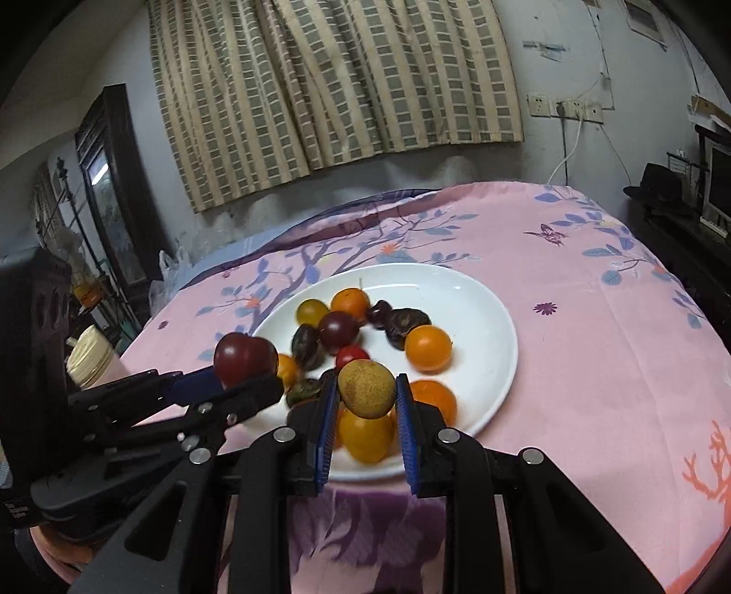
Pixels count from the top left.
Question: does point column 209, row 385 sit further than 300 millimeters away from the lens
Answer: Nope

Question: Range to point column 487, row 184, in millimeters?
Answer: ~503 millimeters

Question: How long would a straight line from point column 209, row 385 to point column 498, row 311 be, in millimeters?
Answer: ~234 millimeters

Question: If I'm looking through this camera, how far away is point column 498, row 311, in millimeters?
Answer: ~234 millimeters

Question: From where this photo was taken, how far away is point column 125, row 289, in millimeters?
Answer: ~1368 millimeters

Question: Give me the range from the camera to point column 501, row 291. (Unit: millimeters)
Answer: ~292 millimeters

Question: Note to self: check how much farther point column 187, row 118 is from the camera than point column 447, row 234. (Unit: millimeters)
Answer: ~395 millimeters

